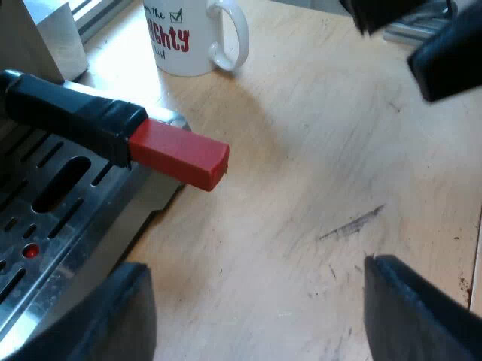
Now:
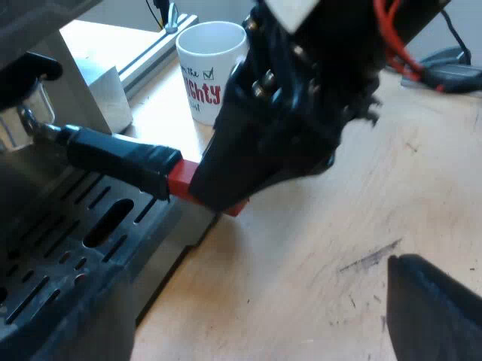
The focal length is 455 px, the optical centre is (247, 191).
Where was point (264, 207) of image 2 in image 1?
[238, 168]
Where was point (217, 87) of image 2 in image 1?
[185, 32]
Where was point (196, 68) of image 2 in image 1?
[161, 9]
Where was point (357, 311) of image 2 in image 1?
[337, 282]
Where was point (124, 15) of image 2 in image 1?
out of view
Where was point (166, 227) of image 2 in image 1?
[130, 190]
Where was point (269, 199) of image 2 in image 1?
[244, 160]
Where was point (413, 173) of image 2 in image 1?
[395, 134]
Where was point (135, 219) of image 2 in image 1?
[93, 181]
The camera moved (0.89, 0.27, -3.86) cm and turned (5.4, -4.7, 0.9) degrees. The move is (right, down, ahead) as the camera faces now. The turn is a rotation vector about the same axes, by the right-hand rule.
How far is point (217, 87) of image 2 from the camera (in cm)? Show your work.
Same point in image 1: (185, 32)
Lens distortion: small
Without the rotation = (185, 32) rotated by (-5.4, 4.7, -0.9) degrees = (222, 80)
Shift in y = 80 − 87 = -7 px, too small to triangulate
Estimated depth ≈ 51.8 cm
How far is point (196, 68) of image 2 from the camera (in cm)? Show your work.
Same point in image 1: (161, 9)
Lens distortion: small
Without the rotation = (161, 9) rotated by (-5.4, 4.7, -0.9) degrees = (199, 60)
Shift in y = 60 − 68 = -8 px, too small to triangulate
Estimated depth ≈ 50.5 cm
